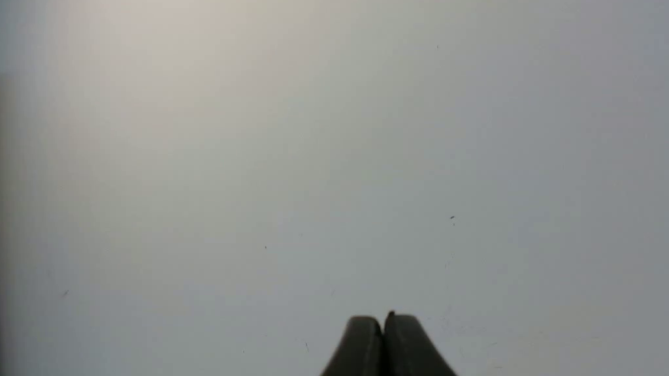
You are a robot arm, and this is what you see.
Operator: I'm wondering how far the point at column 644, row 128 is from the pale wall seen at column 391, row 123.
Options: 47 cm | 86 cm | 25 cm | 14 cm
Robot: 25 cm
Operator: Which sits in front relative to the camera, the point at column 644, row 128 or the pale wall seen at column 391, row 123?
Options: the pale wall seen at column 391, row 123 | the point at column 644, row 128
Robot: the point at column 644, row 128
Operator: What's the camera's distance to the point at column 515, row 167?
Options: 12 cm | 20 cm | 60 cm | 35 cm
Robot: 60 cm
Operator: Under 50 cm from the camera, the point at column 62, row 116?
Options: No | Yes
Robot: No
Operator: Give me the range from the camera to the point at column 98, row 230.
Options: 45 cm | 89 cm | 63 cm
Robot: 89 cm
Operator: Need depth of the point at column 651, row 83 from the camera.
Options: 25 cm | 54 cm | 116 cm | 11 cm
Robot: 54 cm
